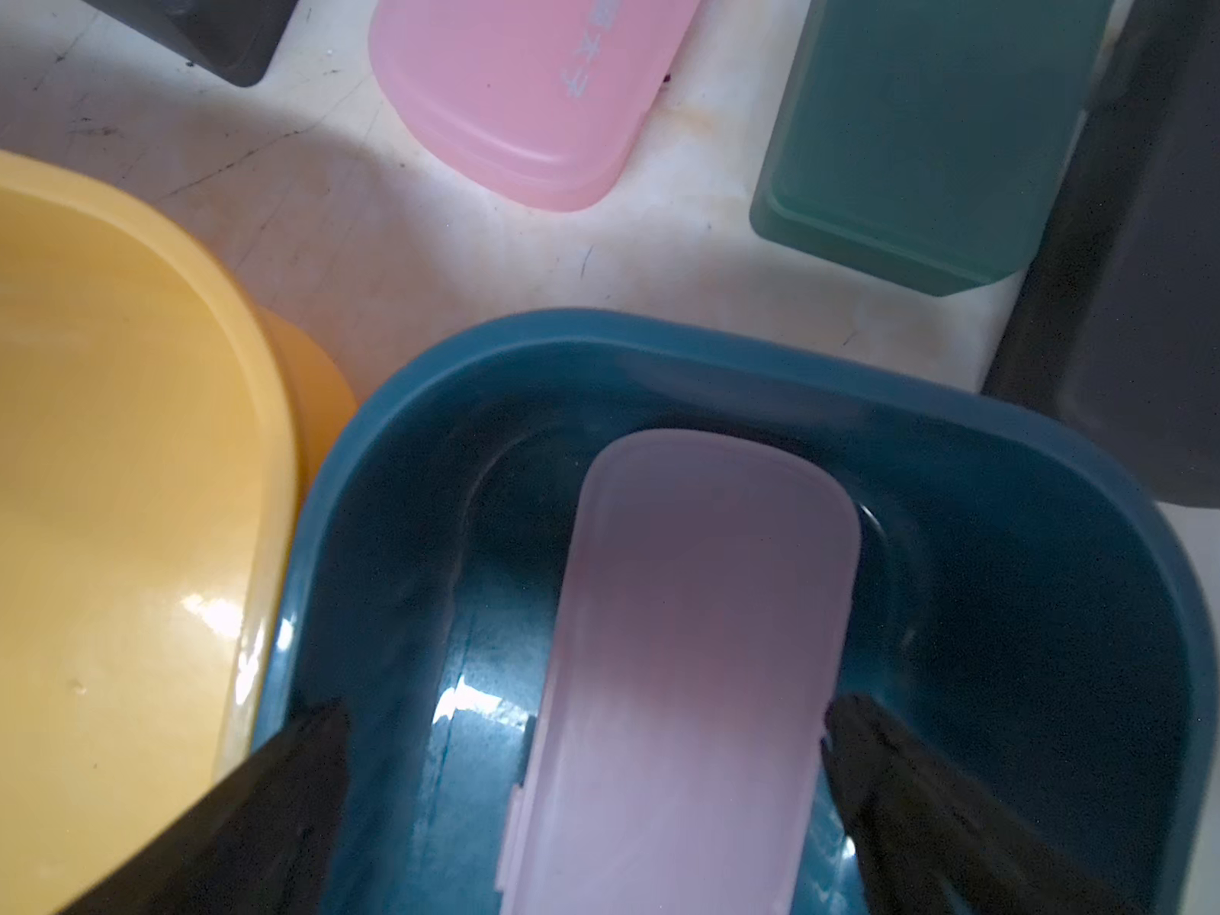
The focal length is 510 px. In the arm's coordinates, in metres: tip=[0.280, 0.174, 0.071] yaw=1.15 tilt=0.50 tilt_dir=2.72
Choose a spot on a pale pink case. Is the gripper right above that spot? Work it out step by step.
Pale pink case: pixel (701, 634)
Going straight down, the gripper lands at: (598, 659)
Gap right in the picture ≈ 0.029 m
Gap up in the picture ≈ 0.007 m
Picture right, in the arm's axes = (cos(yaw), sin(yaw)) = (cos(1.15), sin(1.15)) = (0.408, 0.913)
Picture up, in the arm's axes = (-sin(yaw), cos(yaw)) = (-0.913, 0.408)
Move = gap right × picture right + gap up × picture up = 0.029 × (0.408, 0.913) + 0.007 × (-0.913, 0.408) = (0.005, 0.029) m
Target = tip + move = (0.280, 0.174) + (0.005, 0.029) = (0.285, 0.203) m
Length of the move = √(0.005² + 0.029²) = 0.029 m
Lined up (within 0.02 m)? 0.029 ≥ 0.02, so no
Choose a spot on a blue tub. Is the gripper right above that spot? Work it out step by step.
Blue tub: pixel (1033, 555)
Going straight down, the gripper lands at: (598, 659)
Gap right in the picture ≈ 0.099 m
Gap up in the picture ≈ 0.031 m
Picture right, in the arm's axes = (cos(yaw), sin(yaw)) = (cos(1.15), sin(1.15)) = (0.408, 0.913)
Picture up, in the arm's axes = (-sin(yaw), cos(yaw)) = (-0.913, 0.408)
Move = gap right × picture right + gap up × picture up = 0.099 × (0.408, 0.913) + 0.031 × (-0.913, 0.408) = (0.012, 0.103) m
Target = tip + move = (0.280, 0.174) + (0.012, 0.103) = (0.292, 0.277) m
Length of the move = √(0.012² + 0.103²) = 0.104 m
Lined up (within 0.02 m)? 0.104 ≥ 0.02, so no
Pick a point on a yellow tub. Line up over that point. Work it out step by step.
Yellow tub: pixel (44, 515)
Going straight down, the gripper lands at: (598, 659)
Gap right in the picture ≈ -0.167 m
Gap up in the picture ≈ 0.034 m
Picture right, in the arm's axes = (cos(yaw), sin(yaw)) = (cos(1.15), sin(1.15)) = (0.408, 0.913)
Picture up, in the arm's axes = (-sin(yaw), cos(yaw)) = (-0.913, 0.408)
Move = gap right × picture right + gap up × picture up = -0.167 × (0.408, 0.913) + 0.034 × (-0.913, 0.408) = (-0.099, -0.139) m
Target = tip + move = (0.280, 0.174) + (-0.099, -0.139) = (0.181, 0.035) m
Length of the move = √((-0.099)² + (-0.139)²) = 0.171 m
Lined up already (within 0.02 m)? 0.171 ≥ 0.02, so no
